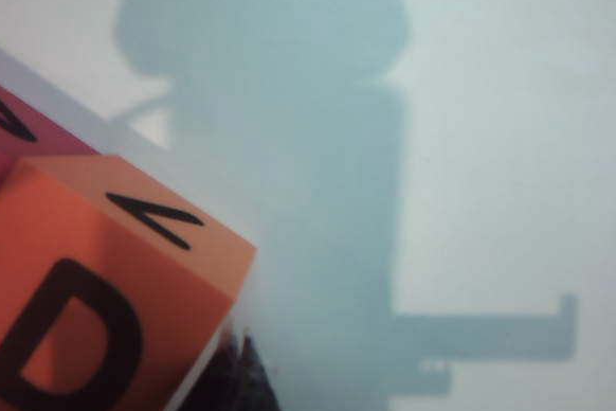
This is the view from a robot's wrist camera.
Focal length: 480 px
Which direction along each gripper axis, and how far, to get the fingertips on the orange block at x=92, y=282?
Left 0.028 m, up 0.013 m, forward 0.005 m
